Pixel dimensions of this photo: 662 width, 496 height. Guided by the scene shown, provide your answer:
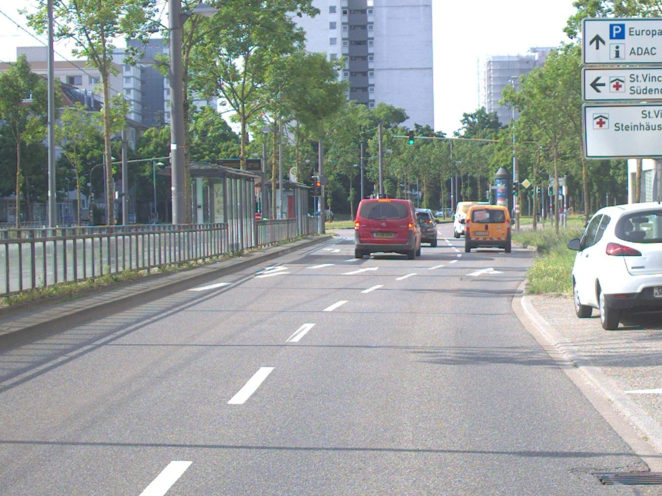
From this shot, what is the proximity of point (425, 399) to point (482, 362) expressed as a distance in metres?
3.12

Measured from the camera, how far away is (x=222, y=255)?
41.8 m

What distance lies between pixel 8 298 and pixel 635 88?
13547mm

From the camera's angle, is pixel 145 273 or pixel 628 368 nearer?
pixel 628 368

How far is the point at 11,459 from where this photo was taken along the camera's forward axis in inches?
398

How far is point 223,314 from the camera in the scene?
922 inches

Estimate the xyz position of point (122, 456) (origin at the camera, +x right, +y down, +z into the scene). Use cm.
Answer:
(-129, 128, 1033)

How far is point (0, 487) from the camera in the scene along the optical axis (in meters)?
9.25

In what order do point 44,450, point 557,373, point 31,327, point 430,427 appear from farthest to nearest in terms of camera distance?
point 31,327, point 557,373, point 430,427, point 44,450

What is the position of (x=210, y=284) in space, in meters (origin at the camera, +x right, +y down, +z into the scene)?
(-2.29, 0.69, 31.68)

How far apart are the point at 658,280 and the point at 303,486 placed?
36.5 ft

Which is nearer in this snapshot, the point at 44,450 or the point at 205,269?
the point at 44,450

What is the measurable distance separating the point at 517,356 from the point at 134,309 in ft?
26.7

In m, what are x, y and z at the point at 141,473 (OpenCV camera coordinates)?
(-1.10, 1.30, 9.71)

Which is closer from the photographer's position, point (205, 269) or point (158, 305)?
point (158, 305)

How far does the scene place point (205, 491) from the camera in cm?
911

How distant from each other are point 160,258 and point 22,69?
40.4 metres

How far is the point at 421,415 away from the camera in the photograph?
12589 millimetres

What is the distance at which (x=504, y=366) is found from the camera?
16.2 metres

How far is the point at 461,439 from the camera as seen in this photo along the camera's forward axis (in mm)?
11378

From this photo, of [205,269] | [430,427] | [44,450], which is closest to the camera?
[44,450]

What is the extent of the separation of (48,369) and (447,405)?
14.6 ft

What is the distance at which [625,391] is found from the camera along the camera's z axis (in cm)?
1411
